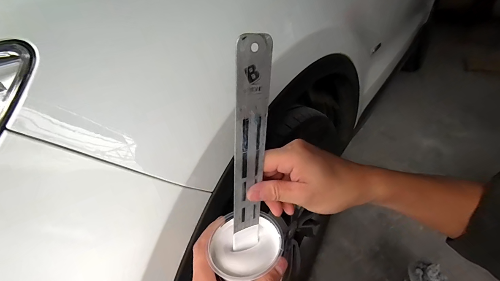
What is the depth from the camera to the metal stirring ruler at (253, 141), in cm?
24.9
